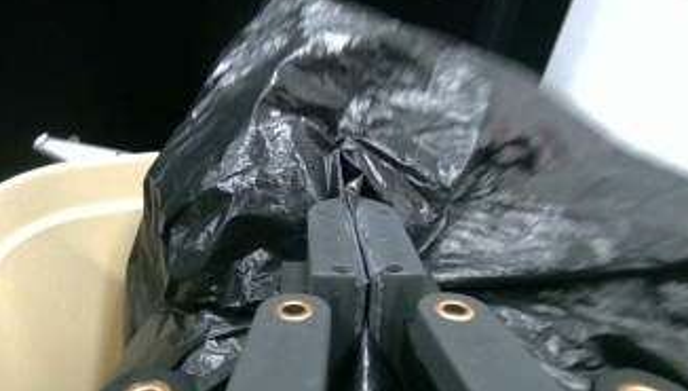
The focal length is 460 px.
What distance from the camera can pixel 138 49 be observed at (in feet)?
3.845

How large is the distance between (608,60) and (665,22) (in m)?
0.180

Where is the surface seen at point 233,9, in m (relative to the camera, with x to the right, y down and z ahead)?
(-0.303, -0.506, 1.239)

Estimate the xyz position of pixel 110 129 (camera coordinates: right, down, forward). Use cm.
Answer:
(-65.4, -18.4, 124.0)

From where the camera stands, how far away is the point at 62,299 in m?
0.183

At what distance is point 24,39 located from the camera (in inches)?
40.79

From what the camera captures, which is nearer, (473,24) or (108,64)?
(108,64)

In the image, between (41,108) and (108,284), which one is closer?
(108,284)

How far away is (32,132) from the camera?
1.143 metres

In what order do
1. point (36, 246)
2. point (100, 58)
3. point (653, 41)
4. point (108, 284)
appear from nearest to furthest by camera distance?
point (36, 246), point (108, 284), point (100, 58), point (653, 41)

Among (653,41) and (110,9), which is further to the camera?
(653,41)

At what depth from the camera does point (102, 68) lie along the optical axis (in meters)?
1.150

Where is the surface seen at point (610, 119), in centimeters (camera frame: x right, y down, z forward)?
(85.6, -24.4, 154.5)

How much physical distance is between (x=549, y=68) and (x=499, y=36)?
358mm

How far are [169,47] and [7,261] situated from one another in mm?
1182

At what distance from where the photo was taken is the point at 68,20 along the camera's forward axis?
3.482 feet

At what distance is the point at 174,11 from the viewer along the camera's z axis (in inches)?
46.07

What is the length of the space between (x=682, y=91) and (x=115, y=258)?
5.209 feet

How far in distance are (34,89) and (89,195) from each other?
115.7 centimetres

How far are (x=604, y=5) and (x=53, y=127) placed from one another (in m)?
1.672

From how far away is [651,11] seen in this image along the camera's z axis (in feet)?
4.573

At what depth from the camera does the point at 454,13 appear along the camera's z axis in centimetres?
155.5

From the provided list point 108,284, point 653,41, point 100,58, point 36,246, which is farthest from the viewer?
point 653,41
